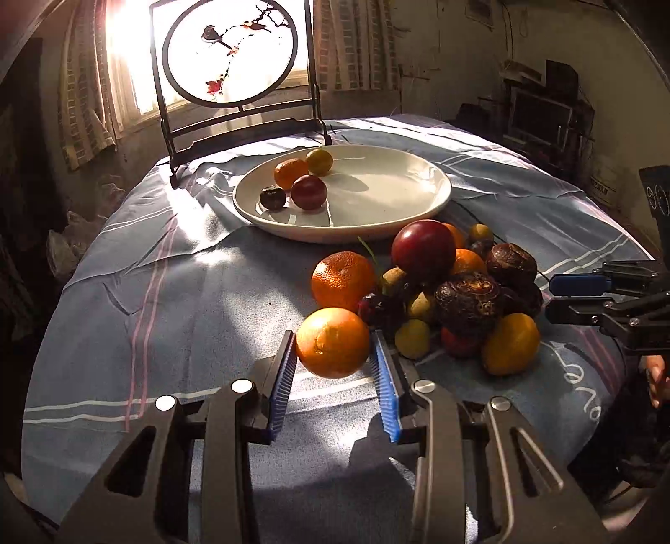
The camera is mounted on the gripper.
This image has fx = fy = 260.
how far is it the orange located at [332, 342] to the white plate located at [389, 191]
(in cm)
~25.5 cm.
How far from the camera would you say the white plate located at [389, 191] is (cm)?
~30.7 cm.
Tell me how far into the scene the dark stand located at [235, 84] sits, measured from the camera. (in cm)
~41.0 cm.
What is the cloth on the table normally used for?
It is used to cover and protect a table.
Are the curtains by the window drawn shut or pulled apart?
pulled apart
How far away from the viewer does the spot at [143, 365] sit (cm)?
~14.7 cm.
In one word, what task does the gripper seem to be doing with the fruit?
Sorting
